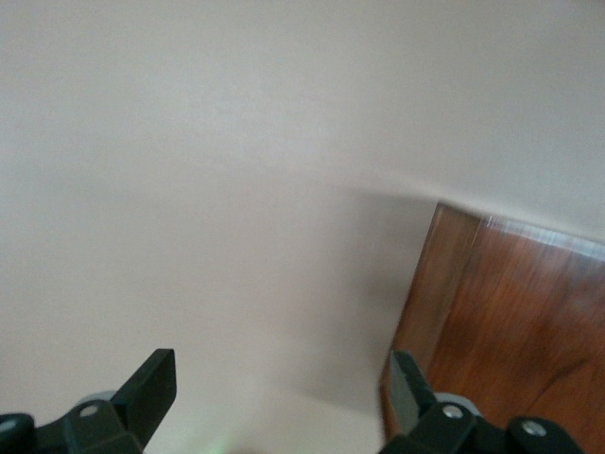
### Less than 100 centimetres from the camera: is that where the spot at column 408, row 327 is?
yes

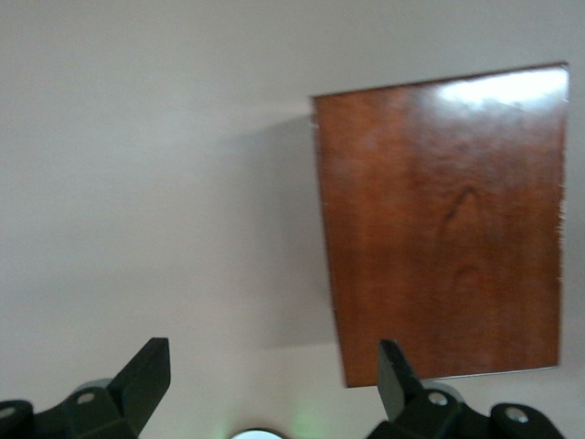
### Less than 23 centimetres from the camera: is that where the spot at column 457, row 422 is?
yes

